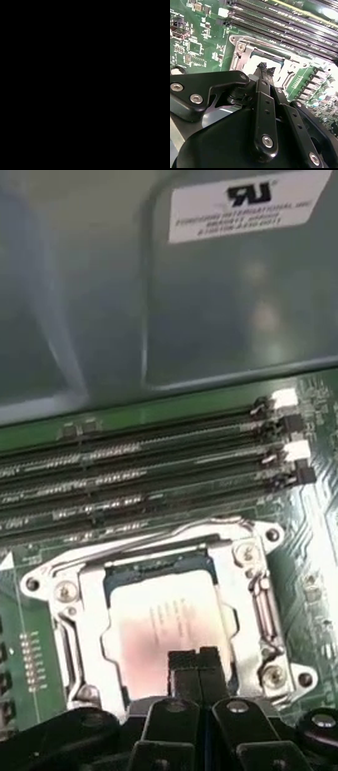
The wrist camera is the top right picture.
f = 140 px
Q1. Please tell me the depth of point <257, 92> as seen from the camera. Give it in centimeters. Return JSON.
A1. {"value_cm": 10.1}

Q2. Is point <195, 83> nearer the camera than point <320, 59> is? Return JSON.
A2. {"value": true}

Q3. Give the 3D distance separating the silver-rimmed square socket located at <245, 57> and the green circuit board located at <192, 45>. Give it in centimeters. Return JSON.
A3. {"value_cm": 7.1}

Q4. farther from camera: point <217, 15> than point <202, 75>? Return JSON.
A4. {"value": true}

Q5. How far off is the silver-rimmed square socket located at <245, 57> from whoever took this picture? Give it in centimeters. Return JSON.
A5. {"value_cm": 17.1}

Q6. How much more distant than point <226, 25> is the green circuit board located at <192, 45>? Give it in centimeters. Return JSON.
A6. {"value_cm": 3.4}

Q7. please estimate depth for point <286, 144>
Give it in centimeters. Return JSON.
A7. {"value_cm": 7.6}

